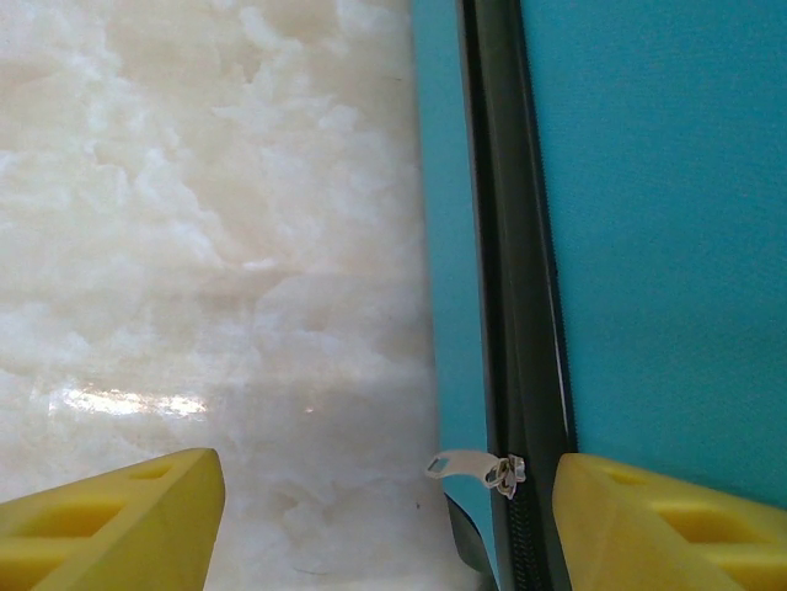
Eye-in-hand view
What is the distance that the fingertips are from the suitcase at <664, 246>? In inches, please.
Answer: Around 2.7 inches.
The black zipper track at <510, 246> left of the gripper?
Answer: No.
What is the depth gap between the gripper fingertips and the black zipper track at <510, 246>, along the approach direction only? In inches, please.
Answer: Around 2.0 inches.
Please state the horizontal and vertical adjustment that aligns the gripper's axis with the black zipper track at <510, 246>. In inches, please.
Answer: 1.2 inches right, 1.1 inches up.
